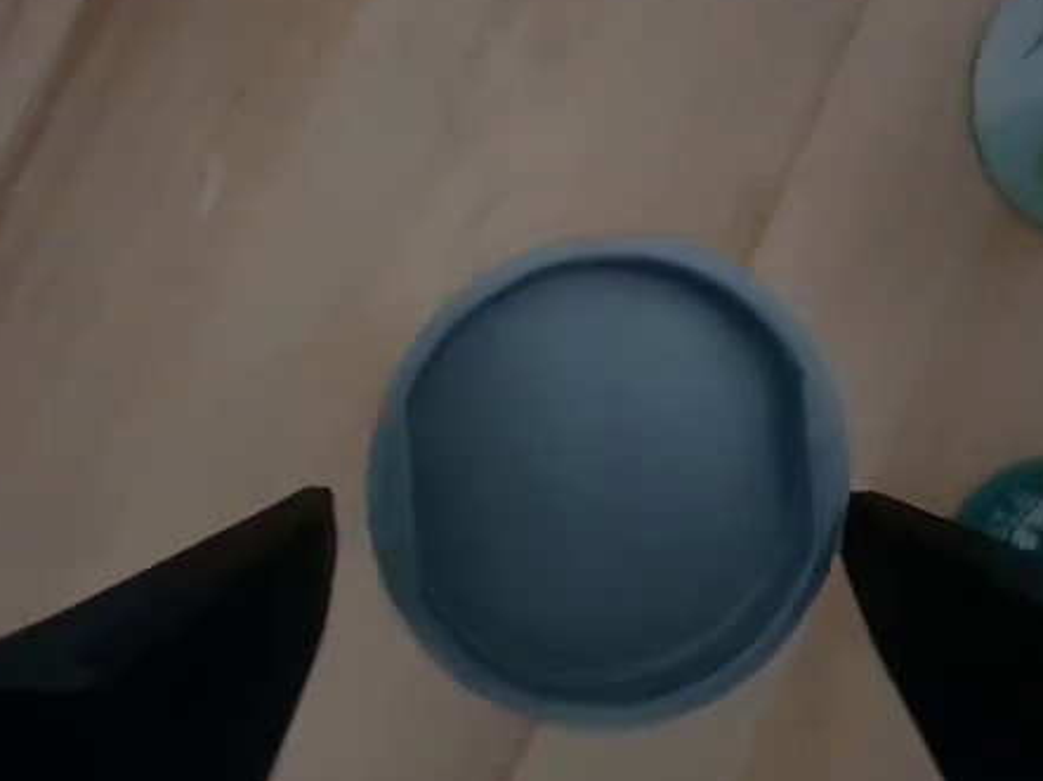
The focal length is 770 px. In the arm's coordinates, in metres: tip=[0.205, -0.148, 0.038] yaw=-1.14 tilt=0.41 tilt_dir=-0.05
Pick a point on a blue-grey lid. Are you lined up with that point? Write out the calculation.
Blue-grey lid: at (609, 482)
Going straight down, the gripper lands at: (604, 530)
Offset right in the image ≈ -0.001 m
Offset up in the image ≈ 0.008 m
Image right, in the arm's axes = (cos(yaw), sin(yaw)) = (cos(-1.14), sin(-1.14)) = (0.418, -0.909)
Image up, in the arm's axes = (-sin(yaw), cos(yaw)) = (0.909, 0.418)
Move = offset right * image right + offset up * image up = -0.001 * (0.418, -0.909) + 0.008 * (0.909, 0.418) = (0.007, 0.004) m
Goal = tip + move = (0.205, -0.148) + (0.007, 0.004) = (0.212, -0.144) m
Length of the move = sqrt(0.007^2 + 0.004^2) = 0.008 m
Lined up (within 0.02 m)? 0.008 < 0.02, so yes
